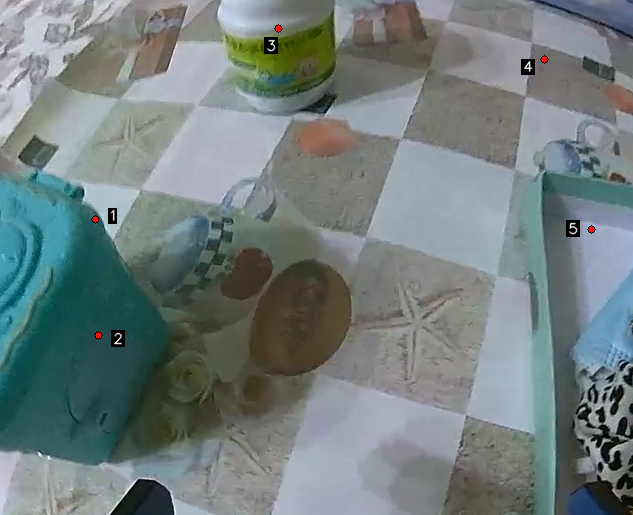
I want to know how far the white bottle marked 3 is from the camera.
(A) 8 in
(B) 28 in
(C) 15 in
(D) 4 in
A

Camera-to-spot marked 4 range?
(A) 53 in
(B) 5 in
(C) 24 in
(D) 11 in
D

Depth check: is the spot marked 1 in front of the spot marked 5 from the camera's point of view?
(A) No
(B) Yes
B

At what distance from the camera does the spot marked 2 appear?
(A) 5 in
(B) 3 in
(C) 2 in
A

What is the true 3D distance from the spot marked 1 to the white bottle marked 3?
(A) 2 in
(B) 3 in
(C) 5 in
C

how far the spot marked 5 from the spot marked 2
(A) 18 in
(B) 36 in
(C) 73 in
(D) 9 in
D

